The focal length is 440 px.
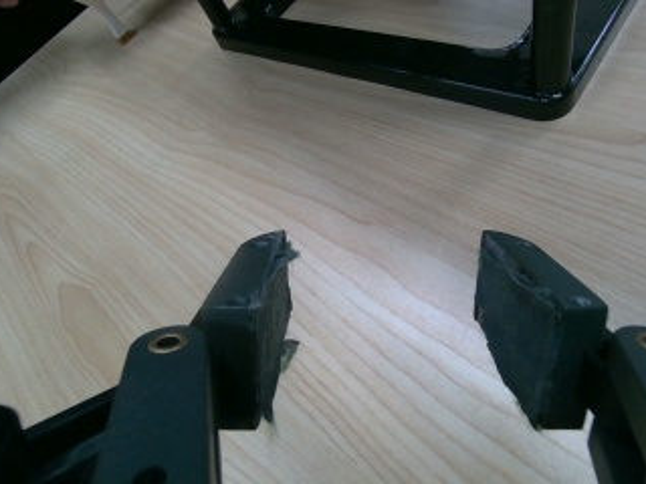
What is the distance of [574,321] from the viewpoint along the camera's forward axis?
0.222ft

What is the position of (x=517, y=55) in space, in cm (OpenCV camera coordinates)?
(9.8, -9.4, 21.4)

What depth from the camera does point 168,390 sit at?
2.37 inches

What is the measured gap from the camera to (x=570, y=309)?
0.067m

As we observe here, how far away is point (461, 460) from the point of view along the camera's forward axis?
0.149 m

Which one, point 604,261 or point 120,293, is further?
point 120,293

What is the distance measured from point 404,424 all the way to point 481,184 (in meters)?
0.111

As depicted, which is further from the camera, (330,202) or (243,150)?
(243,150)

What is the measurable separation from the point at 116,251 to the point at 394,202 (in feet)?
0.564

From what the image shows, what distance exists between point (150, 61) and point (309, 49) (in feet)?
0.558

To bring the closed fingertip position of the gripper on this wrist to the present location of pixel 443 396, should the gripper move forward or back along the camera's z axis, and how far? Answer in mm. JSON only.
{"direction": "forward", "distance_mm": 50}

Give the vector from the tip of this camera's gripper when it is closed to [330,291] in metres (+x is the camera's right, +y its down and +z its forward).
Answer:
(-0.012, 0.016, 0.090)

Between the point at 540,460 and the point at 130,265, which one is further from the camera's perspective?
the point at 130,265

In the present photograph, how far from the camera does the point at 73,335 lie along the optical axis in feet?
0.819

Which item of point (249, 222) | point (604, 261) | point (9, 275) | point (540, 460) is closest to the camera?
point (540, 460)

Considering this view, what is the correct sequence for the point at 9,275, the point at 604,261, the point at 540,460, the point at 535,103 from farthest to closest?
the point at 9,275, the point at 535,103, the point at 604,261, the point at 540,460

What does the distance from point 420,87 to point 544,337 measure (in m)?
0.198

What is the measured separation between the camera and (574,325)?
0.068 meters

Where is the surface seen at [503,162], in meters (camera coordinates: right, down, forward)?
(0.085, -0.038, 0.201)

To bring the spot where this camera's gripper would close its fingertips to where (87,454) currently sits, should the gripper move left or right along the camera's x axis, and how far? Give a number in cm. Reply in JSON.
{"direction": "left", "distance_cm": 4.8}

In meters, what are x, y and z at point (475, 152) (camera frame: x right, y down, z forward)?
(0.075, -0.044, 0.211)

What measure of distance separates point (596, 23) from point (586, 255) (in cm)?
12.4

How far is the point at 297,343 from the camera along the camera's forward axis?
195 millimetres

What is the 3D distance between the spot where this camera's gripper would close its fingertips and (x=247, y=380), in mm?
50

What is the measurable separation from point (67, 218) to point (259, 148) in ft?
0.478

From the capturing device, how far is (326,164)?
244 mm

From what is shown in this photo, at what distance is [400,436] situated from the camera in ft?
0.525
